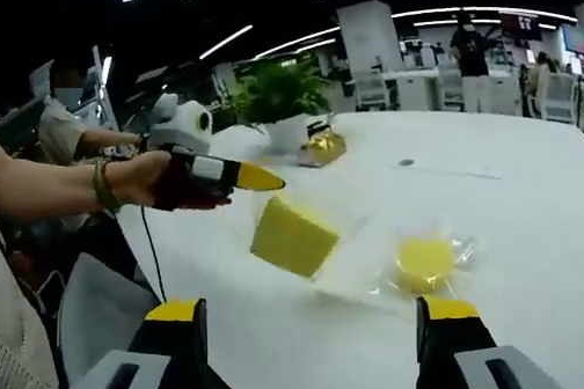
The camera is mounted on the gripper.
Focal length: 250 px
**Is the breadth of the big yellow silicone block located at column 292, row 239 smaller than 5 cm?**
No

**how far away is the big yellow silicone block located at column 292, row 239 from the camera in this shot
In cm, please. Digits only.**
25.8

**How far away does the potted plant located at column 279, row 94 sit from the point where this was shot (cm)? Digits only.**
76.3

